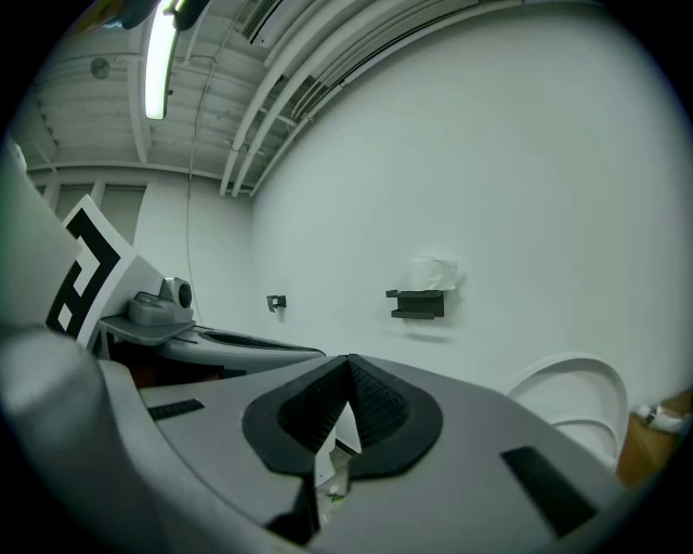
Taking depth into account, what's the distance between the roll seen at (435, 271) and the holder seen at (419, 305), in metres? 0.16
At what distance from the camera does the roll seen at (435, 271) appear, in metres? 0.43
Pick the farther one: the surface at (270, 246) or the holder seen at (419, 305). surface at (270, 246)
